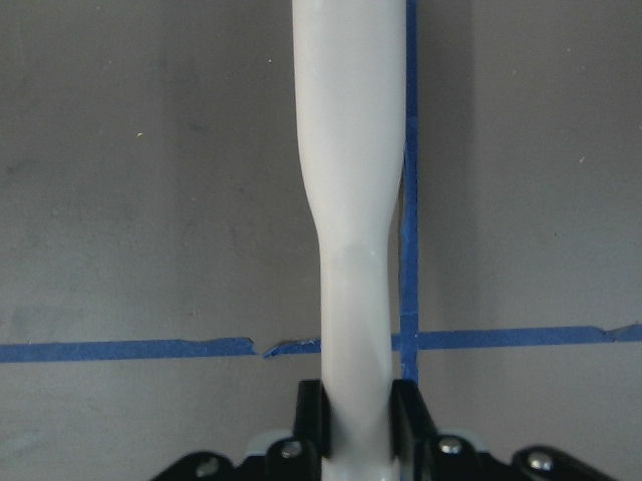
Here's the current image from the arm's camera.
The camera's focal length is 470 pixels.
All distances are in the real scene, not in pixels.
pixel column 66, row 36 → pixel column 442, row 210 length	8.2 in
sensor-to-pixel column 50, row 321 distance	9.5 in
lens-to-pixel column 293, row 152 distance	9.4 in
